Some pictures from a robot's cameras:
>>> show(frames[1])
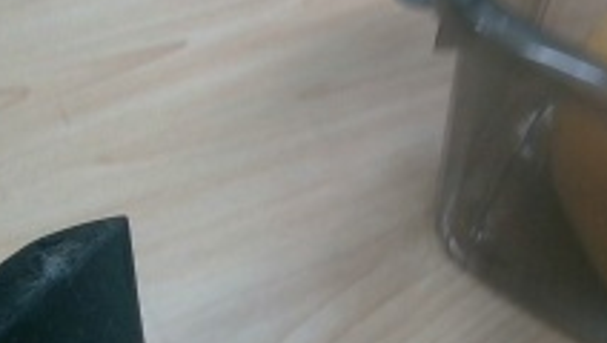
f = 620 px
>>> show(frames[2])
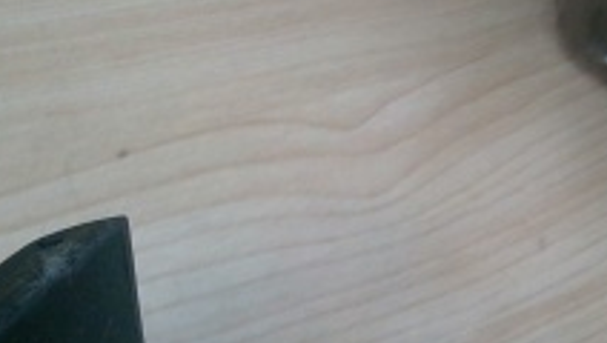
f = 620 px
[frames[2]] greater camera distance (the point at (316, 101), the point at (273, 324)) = The point at (316, 101).
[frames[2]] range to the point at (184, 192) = 179 mm.
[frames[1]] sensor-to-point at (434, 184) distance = 265 mm.
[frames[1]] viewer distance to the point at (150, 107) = 290 mm.
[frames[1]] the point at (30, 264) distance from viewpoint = 75 mm.
